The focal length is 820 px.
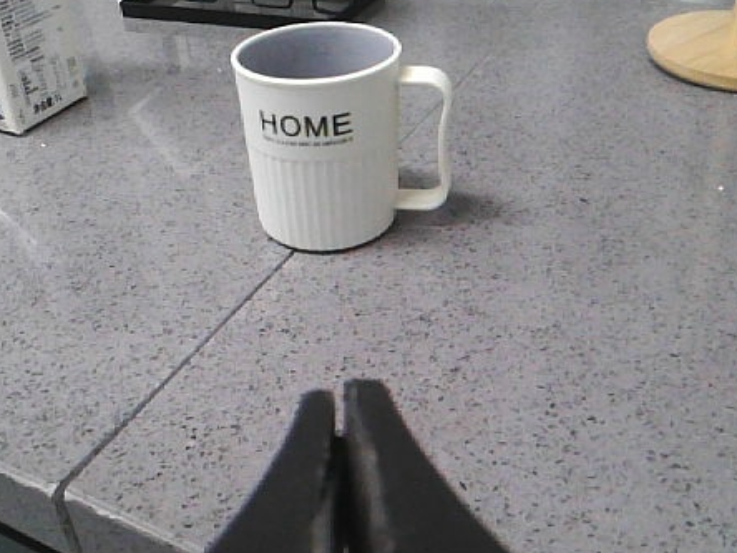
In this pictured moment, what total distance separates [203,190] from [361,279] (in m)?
0.133

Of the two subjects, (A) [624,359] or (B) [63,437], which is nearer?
(B) [63,437]

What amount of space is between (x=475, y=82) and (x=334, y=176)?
0.243 m

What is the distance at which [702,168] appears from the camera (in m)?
0.474

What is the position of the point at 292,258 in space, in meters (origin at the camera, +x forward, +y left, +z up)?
(0.416, 0.039, 0.009)

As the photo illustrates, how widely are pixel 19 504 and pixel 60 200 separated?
214 millimetres

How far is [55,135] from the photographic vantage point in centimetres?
54.8

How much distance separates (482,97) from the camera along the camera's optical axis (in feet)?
1.867

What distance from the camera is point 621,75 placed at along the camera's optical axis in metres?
0.588

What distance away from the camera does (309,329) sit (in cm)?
37.0

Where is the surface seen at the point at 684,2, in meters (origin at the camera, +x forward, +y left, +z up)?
(0.711, -0.273, 0.237)

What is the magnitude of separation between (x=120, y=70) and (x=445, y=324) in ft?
1.325

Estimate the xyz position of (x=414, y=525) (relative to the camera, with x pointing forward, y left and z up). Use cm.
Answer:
(8.0, -0.4, -2.3)

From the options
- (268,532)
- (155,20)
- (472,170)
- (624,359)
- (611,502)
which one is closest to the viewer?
(268,532)

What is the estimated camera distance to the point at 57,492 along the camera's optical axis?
0.989 feet

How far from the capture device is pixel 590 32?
66.2 centimetres

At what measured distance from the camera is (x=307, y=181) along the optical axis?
39.0cm

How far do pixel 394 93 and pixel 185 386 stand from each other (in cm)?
16.4

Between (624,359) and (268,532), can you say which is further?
(624,359)

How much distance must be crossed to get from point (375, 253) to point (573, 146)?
0.163 m

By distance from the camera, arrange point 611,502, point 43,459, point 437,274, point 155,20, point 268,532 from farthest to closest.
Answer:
point 155,20, point 437,274, point 43,459, point 611,502, point 268,532

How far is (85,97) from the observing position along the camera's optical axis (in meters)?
0.598

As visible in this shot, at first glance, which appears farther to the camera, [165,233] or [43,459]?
[165,233]
